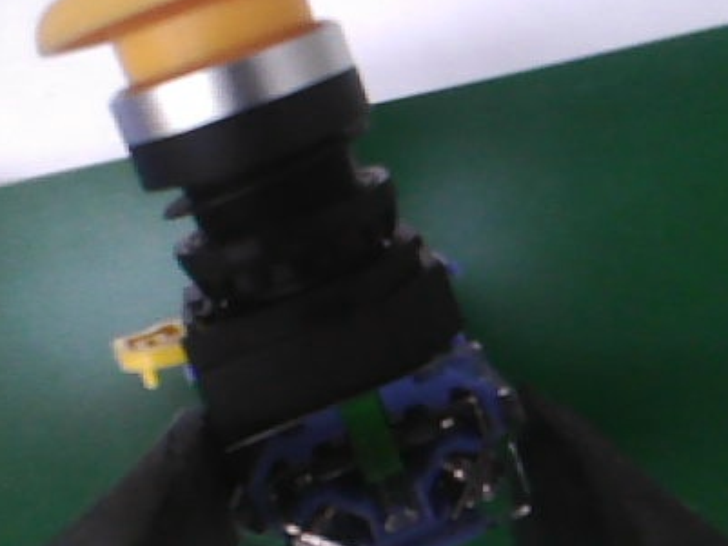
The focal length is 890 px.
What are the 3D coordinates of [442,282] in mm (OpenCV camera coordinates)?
(10, 1, 115)

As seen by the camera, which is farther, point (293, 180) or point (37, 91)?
point (37, 91)

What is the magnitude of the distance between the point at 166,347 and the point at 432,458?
0.143 feet

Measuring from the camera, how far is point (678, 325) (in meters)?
0.223

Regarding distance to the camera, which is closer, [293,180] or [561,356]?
[293,180]

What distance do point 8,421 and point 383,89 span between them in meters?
0.146

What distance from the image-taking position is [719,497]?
22.8cm

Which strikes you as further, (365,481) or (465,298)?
(465,298)

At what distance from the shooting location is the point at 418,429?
11.3 centimetres

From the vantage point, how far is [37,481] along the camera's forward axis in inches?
9.07

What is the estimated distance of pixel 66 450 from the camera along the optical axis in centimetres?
22.9

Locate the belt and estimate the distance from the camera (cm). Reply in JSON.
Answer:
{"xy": [698, 323], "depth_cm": 22.3}

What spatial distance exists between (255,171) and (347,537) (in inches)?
1.91

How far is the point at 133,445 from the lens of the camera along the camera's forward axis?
22.9 centimetres

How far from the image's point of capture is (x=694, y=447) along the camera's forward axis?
0.744 feet

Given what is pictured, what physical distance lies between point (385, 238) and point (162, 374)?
0.417 feet

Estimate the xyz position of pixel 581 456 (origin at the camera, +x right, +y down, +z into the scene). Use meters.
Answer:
(0.025, 0.021, 0.103)

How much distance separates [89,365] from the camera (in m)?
0.227
